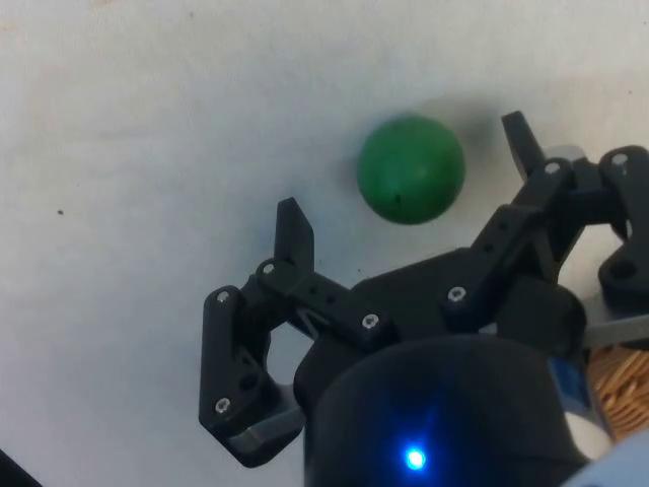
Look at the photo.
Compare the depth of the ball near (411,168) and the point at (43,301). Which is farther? point at (43,301)
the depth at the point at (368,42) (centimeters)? 23.9
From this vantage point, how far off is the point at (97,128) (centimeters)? 27.4
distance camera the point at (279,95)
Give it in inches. 10.1
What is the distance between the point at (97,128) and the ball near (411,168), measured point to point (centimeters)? 14.2
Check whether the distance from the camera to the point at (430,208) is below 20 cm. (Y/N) N.
